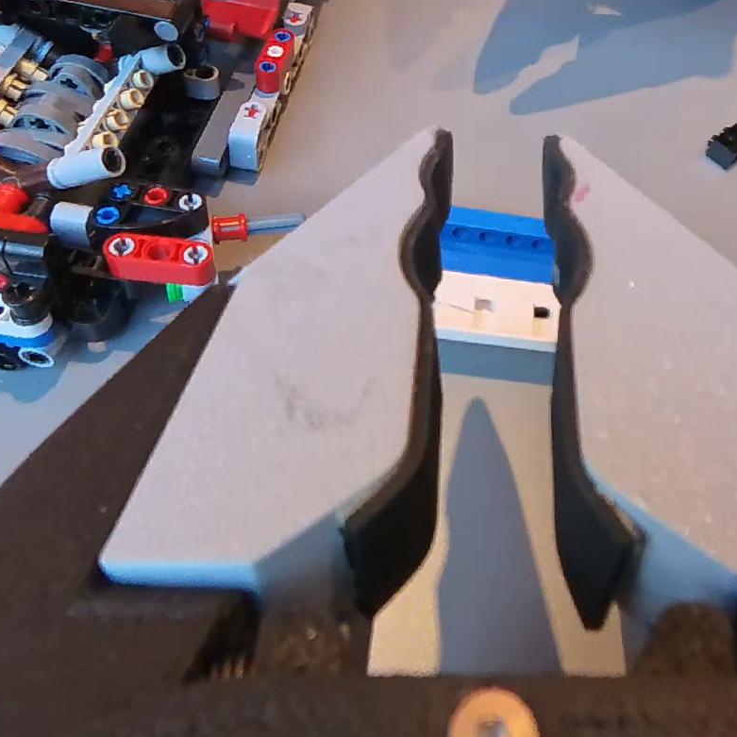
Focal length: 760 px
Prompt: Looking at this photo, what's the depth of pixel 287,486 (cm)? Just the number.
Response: 7.7

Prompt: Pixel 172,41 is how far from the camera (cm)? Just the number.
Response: 19.1

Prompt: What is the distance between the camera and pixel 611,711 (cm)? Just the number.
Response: 5.5

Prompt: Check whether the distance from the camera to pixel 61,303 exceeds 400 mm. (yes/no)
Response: No

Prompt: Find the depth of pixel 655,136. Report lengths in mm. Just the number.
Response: 253

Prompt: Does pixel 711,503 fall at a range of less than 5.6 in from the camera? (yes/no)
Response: Yes

